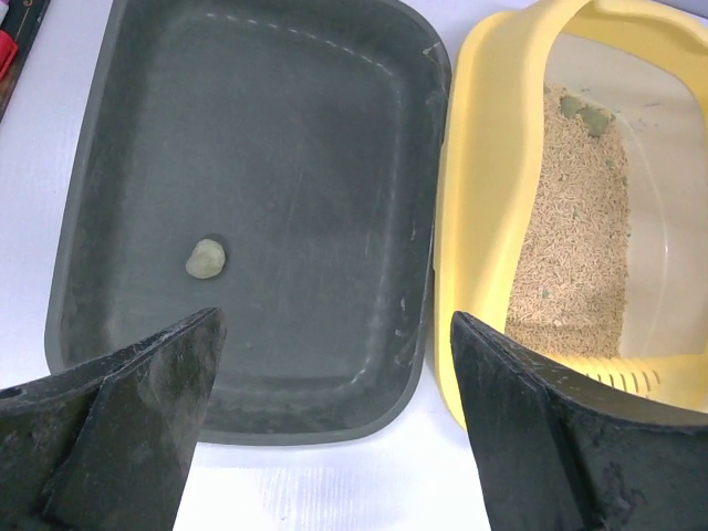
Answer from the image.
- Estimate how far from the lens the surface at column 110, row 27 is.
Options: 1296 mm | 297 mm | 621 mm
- 297 mm
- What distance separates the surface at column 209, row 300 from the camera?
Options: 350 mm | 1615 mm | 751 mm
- 350 mm
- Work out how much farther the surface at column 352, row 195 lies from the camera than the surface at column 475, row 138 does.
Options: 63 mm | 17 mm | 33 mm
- 63 mm
